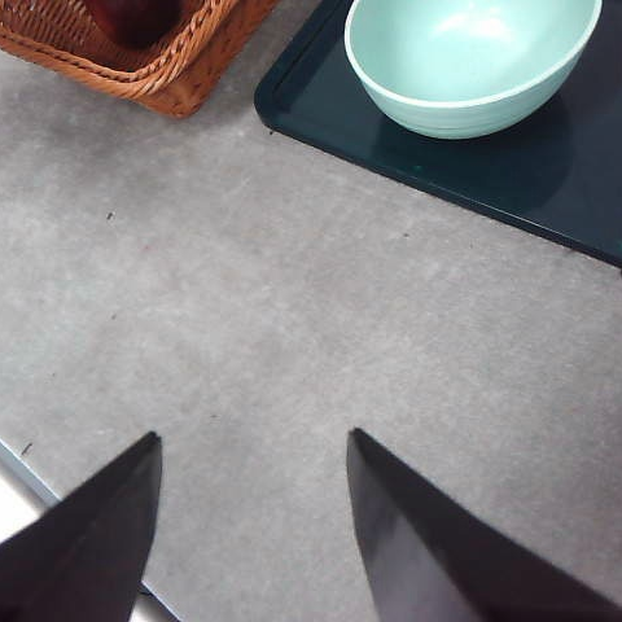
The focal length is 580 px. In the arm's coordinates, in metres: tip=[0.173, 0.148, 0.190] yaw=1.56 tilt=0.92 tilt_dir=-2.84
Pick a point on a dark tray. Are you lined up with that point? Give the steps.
Dark tray: at (568, 175)
Spot straight below the gripper: (387, 542)
Gap right in the picture ≈ 0.110 m
Gap up in the picture ≈ 0.171 m
Picture right, in the arm's axes = (cos(yaw), sin(yaw)) = (cos(1.56), sin(1.56)) = (0.011, 1.000)
Picture up, in the arm's axes = (-sin(yaw), cos(yaw)) = (-1.000, 0.011)
Move = gap right × picture right + gap up × picture up = 0.110 × (0.011, 1.000) + 0.171 × (-1.000, 0.011) = (-0.170, 0.112) m
Goal = tip + move = (0.173, 0.148) + (-0.170, 0.112) = (0.003, 0.260) m
Length of the move = √((-0.170)² + 0.112²) = 0.204 m
Lined up (within 0.02 m)? 0.204 ≥ 0.02, so no
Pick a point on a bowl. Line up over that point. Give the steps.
Bowl: at (452, 68)
Spot straight below the gripper: (387, 542)
Gap right in the picture ≈ 0.066 m
Gap up in the picture ≈ 0.258 m
Picture right, in the arm's axes = (cos(yaw), sin(yaw)) = (cos(1.56), sin(1.56)) = (0.011, 1.000)
Picture up, in the arm's axes = (-sin(yaw), cos(yaw)) = (-1.000, 0.011)
Move = gap right × picture right + gap up × picture up = 0.066 × (0.011, 1.000) + 0.258 × (-1.000, 0.011) = (-0.257, 0.069) m
Goal = tip + move = (0.173, 0.148) + (-0.257, 0.069) = (-0.084, 0.217) m
Length of the move = √((-0.257)² + 0.069²) = 0.266 m
Lined up to begin with (within 0.02 m)? 0.266 ≥ 0.02, so no
